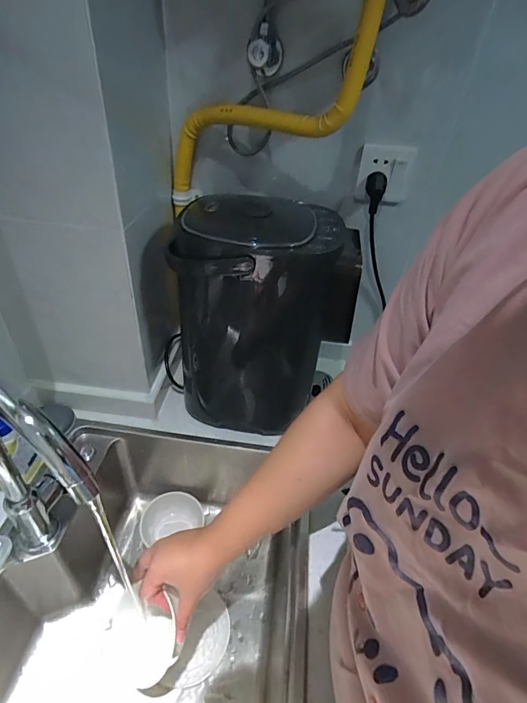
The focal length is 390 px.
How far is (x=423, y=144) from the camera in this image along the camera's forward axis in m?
0.62

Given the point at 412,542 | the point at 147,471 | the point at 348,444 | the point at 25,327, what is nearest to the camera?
the point at 412,542

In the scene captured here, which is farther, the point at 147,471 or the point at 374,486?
the point at 147,471

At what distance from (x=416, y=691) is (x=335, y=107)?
0.59 meters

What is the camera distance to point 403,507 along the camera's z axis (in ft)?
0.80

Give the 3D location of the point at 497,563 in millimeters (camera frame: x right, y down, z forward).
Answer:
(120, 108, 198)

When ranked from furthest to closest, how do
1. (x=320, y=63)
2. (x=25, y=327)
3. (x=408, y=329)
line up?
(x=25, y=327)
(x=320, y=63)
(x=408, y=329)

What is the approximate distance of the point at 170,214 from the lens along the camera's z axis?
0.72m

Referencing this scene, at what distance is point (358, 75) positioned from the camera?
1.606 ft

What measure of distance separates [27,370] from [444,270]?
686 millimetres

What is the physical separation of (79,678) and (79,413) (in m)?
0.41

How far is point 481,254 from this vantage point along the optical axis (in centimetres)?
24.1

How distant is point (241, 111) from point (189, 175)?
156 millimetres

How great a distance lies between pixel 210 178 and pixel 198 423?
0.44m

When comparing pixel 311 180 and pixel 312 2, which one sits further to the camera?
pixel 311 180

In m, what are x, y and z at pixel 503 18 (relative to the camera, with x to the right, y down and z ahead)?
(0.319, -0.442, 0.516)

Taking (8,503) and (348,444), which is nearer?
(348,444)

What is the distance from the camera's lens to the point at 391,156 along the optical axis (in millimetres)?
627

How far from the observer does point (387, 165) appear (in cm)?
63.4

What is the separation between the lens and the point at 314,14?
1.671ft

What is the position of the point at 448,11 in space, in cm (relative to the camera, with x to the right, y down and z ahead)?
(24.6, -45.4, 51.9)

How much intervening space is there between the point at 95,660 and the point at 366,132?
3.047 ft

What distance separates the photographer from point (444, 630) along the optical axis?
0.717 ft
